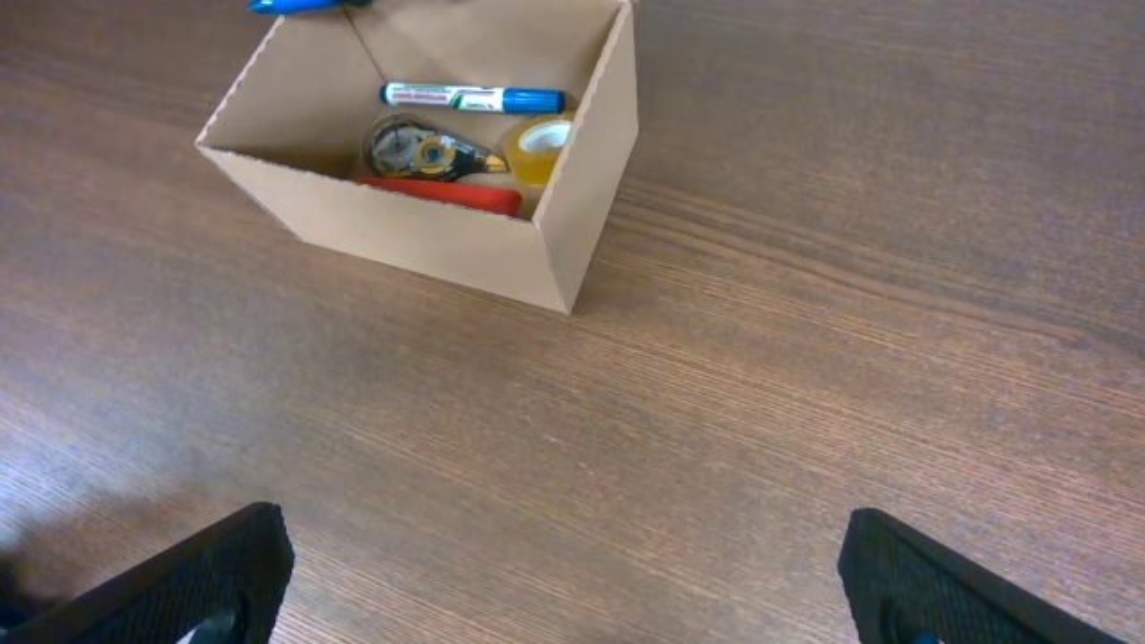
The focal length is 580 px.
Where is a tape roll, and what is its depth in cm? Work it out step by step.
Position in the image: (534, 142)
Opposite edges: (517, 181), (545, 117)
Size in pixels = √((545 - 517)² + (181 - 117)²) = 70 px
Physical size ≈ 4.5 cm
Depth = focal length · physical size / size in pixels = 580 · 4.5 / 70 = 37.3 cm
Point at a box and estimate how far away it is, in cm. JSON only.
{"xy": [279, 140], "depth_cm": 33.6}
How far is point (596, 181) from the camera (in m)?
0.315
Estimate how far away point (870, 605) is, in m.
0.086
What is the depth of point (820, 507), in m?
0.282
